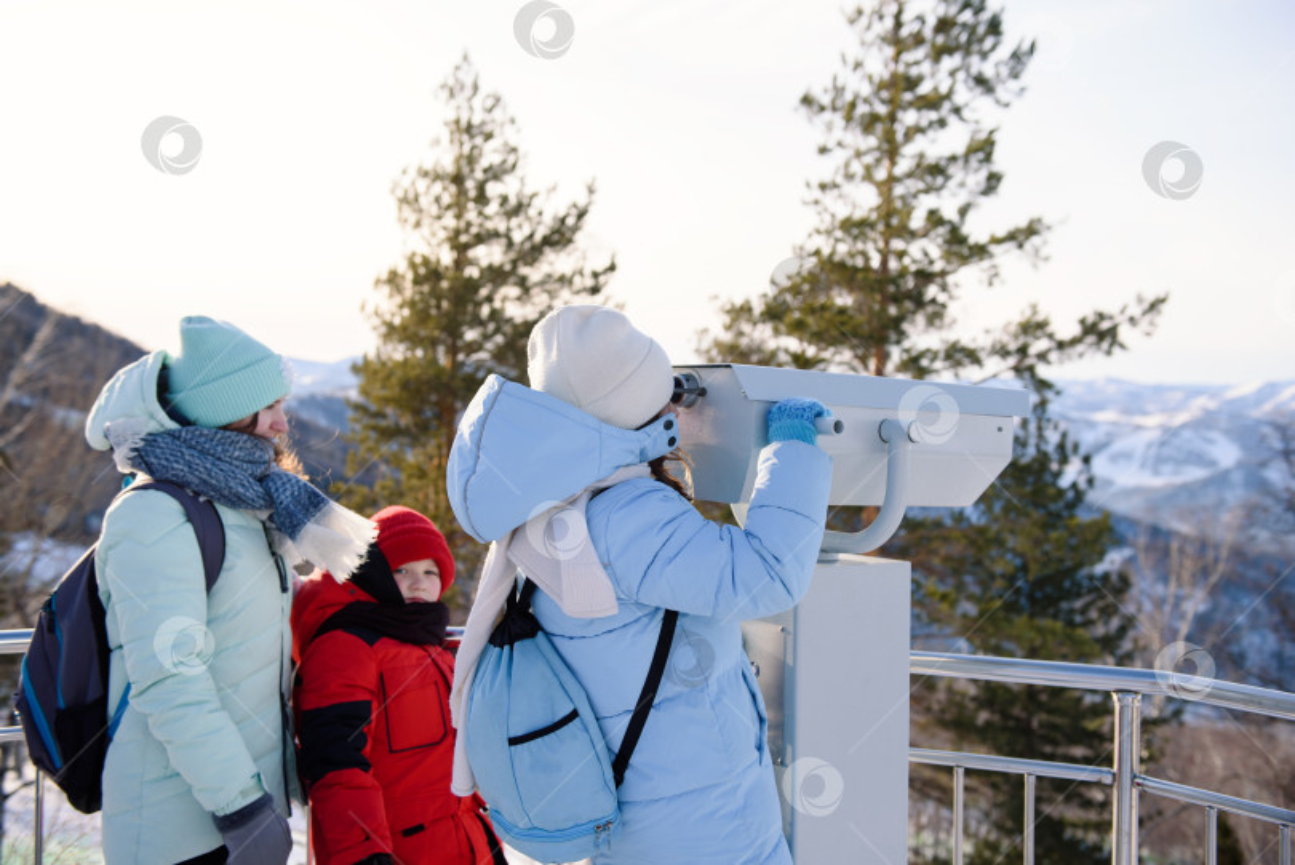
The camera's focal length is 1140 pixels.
Depth to the coin-operated tower viewer, please. (Unit: metres)

Approx. 1.91 metres.

Is the black face covering less than 0.9 metres out from the lens?

No.

Work out how far the navy blue backpack @ column 85, row 664 is from pixel column 267, row 691. (Unit: metres)

Approx. 0.28 metres.

Guess how far the navy blue backpack is from the lens. (Unit: metres)

Approx. 1.76 metres.

